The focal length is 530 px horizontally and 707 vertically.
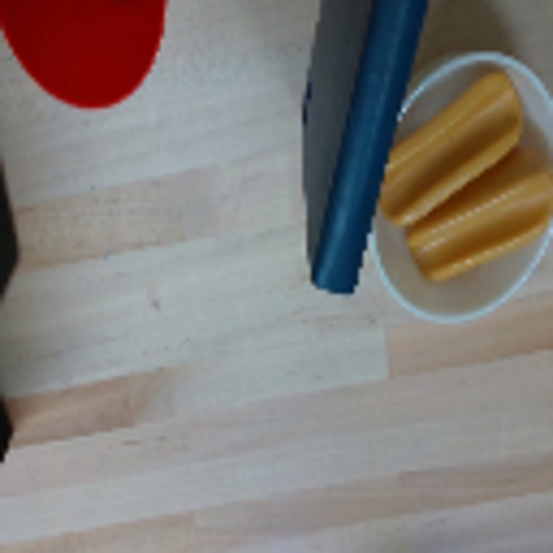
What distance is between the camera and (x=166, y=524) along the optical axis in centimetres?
45.6

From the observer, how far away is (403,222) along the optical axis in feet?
1.049

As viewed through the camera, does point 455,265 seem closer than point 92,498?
Yes

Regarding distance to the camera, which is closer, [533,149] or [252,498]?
[533,149]

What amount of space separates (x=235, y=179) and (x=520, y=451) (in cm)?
28.6

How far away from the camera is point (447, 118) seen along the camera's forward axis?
0.311 m

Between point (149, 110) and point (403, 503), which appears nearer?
point (149, 110)

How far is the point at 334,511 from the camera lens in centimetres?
45.6

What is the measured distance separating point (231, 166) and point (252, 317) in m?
0.087

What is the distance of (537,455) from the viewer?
43.7cm

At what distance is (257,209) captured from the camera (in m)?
0.354

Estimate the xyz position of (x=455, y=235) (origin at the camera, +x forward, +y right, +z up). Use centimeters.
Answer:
(32.8, 10.9, 1.8)

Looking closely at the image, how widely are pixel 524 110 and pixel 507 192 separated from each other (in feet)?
0.135

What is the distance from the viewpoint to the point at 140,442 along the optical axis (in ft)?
1.392

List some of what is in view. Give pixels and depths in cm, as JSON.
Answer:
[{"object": "blue upright board", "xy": [365, 131], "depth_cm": 18.7}, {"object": "red cup", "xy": [84, 45], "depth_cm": 24.6}]

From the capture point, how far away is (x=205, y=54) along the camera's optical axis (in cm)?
31.7

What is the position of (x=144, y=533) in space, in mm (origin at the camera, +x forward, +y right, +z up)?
(458, -113, -165)

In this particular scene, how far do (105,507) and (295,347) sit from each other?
19.5 centimetres
